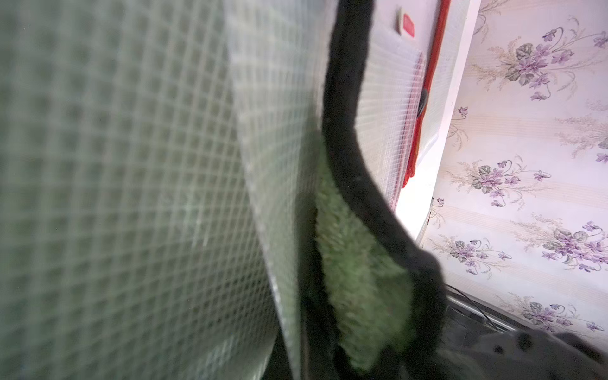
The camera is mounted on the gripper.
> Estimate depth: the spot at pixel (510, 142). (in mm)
Looks like 487 mm.
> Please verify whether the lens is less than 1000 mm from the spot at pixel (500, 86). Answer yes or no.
Yes.
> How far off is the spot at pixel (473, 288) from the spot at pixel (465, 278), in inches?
The distance is about 1.5 in.
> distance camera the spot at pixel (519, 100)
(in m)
Looks like 0.454 m.
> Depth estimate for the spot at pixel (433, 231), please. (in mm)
About 677 mm.
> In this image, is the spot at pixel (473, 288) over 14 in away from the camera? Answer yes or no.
Yes.
